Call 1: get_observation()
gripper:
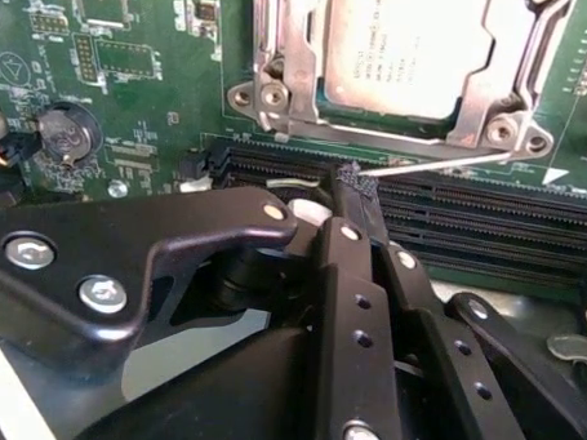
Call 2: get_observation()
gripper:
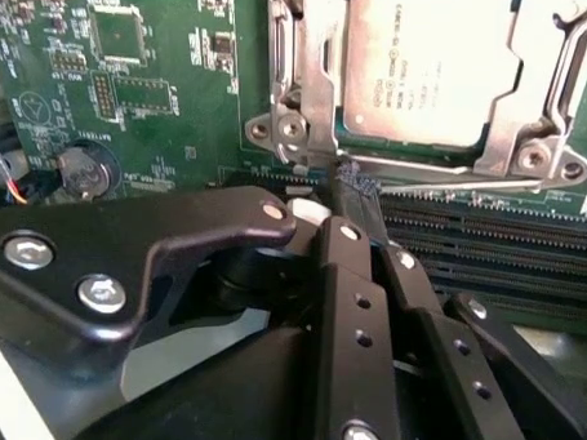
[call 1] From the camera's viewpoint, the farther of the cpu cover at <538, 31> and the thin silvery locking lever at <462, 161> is the thin silvery locking lever.
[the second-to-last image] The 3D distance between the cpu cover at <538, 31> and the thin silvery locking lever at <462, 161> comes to 45 millimetres.
